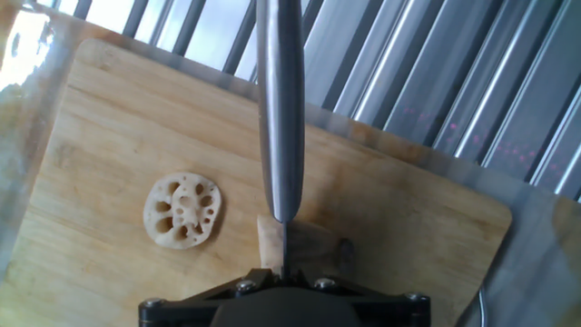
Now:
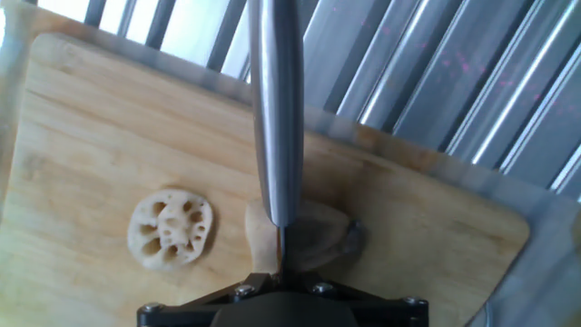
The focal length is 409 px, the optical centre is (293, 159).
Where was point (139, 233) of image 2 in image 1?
[154, 210]
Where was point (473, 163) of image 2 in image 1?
[456, 156]
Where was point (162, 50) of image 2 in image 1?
[186, 57]
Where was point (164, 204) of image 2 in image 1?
[179, 184]
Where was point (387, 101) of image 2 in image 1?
[377, 100]
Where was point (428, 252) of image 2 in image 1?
[420, 238]
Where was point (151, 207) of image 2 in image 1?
[167, 186]
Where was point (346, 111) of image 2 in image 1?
[342, 108]
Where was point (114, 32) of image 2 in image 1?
[147, 41]
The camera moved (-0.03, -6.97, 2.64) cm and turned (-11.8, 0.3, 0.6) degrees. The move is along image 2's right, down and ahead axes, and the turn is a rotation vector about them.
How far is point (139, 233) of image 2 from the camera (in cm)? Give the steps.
Same point in image 1: (154, 210)
Lens distortion: small
Without the rotation = (154, 210) rotated by (11.8, -0.3, -0.6) degrees = (152, 127)
Disparity in y = 127 - 233 = -106 px
Pixels from centre = 127 - 159 = -32 px
Depth = (focal length · move down - pixels from centre · move ahead) / disparity = (409 · (-6.97) - (-32) · 2.64) / (-106) = (-2850.73 - (-84.48)) / (-106) = -2766.25 / (-106) = 26.1 cm
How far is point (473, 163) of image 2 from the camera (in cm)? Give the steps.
Same point in image 1: (456, 156)
Lens distortion: small
Without the rotation = (456, 156) rotated by (11.8, -0.3, -0.6) degrees = (457, 69)
Disparity in y = 69 - 163 = -94 px
Pixels from centre = 69 - 159 = -90 px
Depth = (focal length · move down - pixels from centre · move ahead) / disparity = (409 · (-6.97) - (-90) · 2.64) / (-94) = (-2850.73 - (-237.6)) / (-94) = -2613.13 / (-94) = 27.8 cm
